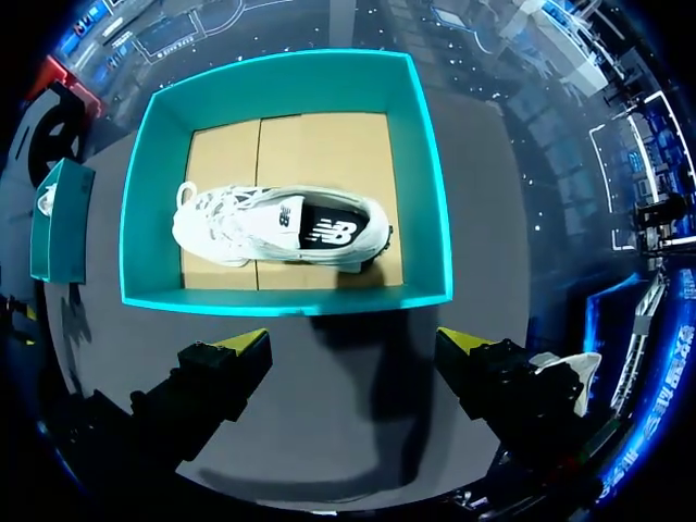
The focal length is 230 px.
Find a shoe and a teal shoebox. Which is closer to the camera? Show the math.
Shoe: at (231, 225), depth ~ 23.0 cm
Teal shoebox: at (337, 81), depth ~ 25.5 cm
Comparison: 23.0 < 25.5
Answer: shoe
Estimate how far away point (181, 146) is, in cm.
28.5
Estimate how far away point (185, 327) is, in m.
0.30
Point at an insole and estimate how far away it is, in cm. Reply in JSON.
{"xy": [324, 227], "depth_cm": 27.9}
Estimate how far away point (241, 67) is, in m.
0.20
